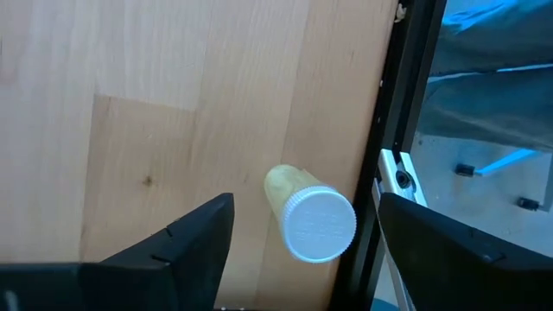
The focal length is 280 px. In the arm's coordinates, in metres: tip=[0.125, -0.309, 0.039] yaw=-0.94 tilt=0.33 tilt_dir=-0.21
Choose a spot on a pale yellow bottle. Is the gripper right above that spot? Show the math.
Pale yellow bottle: at (310, 217)
Going straight down, the gripper lands at: (304, 207)
Error right in the image ≈ -0.002 m
Error up in the image ≈ 0.000 m
Image right, in the arm's axes = (cos(yaw), sin(yaw)) = (cos(-0.94), sin(-0.94)) = (0.590, -0.808)
Image up, in the arm's axes = (-sin(yaw), cos(yaw)) = (0.808, 0.590)
Move = error right * image right + error up * image up = -0.002 * (0.590, -0.808) + 0.000 * (0.808, 0.590) = (-0.001, 0.002) m
Goal = tip + move = (0.125, -0.309) + (-0.001, 0.002) = (0.124, -0.307) m
Length of the move = sqrt((-0.001)^2 + 0.002^2) = 0.002 m
Lined up (within 0.02 m)? 0.002 < 0.02, so yes
